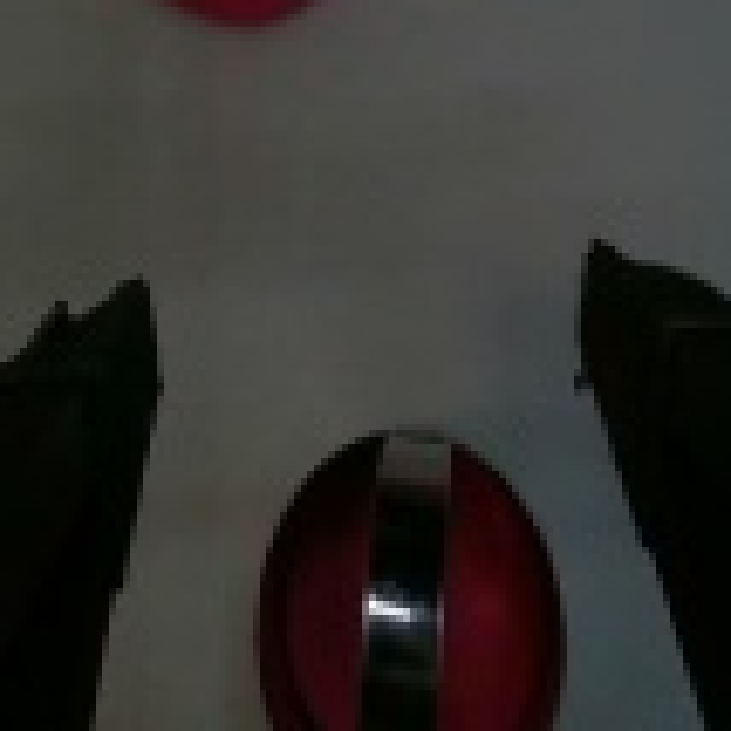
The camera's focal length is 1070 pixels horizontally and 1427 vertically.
[request] Checking: how far is pixel (597,133) from pixel (440,331), in cm? No need to be exact.
[reply] 5
[request] For this image, is pixel (597,133) less than 50cm away from the camera?
[reply] Yes
[request] depth from camera for pixel (502,215)
Give it in cm. No need to be exact.
[reply] 23
[request] Give the 3D distance separating pixel (242,652) and pixel (543,290). Give it in cm. No need to be exact.
[reply] 9
[request] What's the distance from my viewpoint to pixel (543,290), in cm? No need to be exact.
[reply] 23
[request] How far off is pixel (488,201) from whoever took this picture, in cm? No need to be exact.
[reply] 23
[request] Distance of pixel (440,331) from the lens, in cm? No need to be exact.
[reply] 23
[request] Pixel (242,652) — depth, in cm? No need to be exact.
[reply] 23
